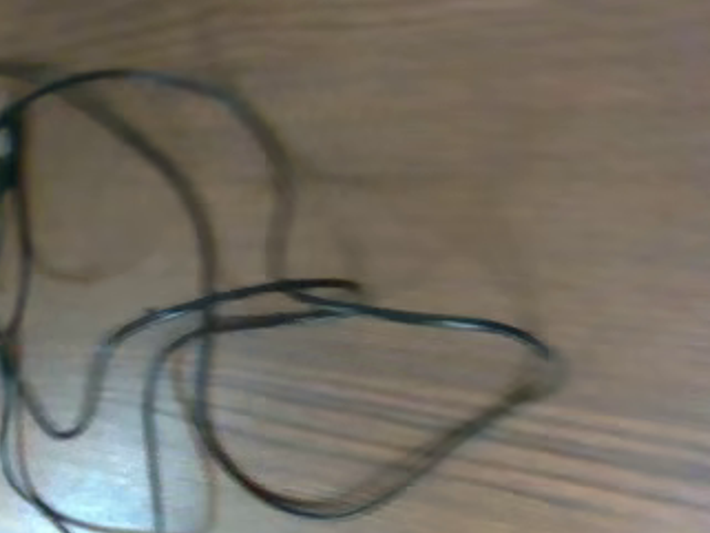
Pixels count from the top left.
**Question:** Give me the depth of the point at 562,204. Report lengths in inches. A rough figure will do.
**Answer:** 10 inches

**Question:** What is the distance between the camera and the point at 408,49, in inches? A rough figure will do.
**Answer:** 11 inches

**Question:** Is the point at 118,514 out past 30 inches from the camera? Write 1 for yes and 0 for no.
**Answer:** 0

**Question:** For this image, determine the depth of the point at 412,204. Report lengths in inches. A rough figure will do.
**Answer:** 11 inches

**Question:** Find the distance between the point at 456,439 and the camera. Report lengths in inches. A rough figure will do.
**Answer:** 11 inches

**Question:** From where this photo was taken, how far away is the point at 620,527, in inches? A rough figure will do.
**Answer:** 10 inches

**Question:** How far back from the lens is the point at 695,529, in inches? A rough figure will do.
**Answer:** 10 inches

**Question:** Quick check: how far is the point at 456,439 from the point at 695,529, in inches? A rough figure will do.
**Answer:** 3 inches

